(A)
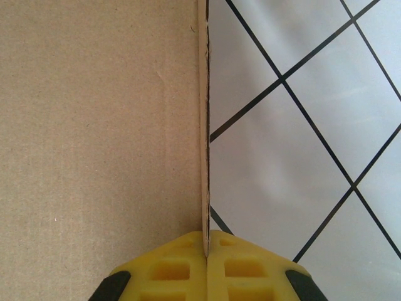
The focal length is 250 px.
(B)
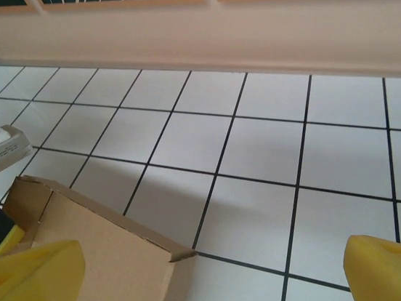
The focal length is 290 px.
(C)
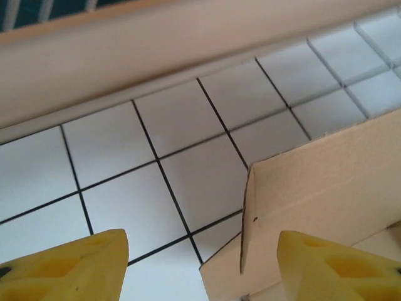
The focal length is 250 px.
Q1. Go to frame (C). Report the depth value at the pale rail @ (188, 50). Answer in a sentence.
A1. It's 35.6 cm away.

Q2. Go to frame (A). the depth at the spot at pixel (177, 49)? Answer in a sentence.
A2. The camera is 12.5 cm from the spot at pixel (177, 49).

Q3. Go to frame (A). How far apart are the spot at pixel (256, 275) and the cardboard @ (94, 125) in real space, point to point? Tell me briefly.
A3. 9.5 cm or so.

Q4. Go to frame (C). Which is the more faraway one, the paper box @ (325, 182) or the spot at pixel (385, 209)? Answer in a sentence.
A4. The spot at pixel (385, 209) is farther.

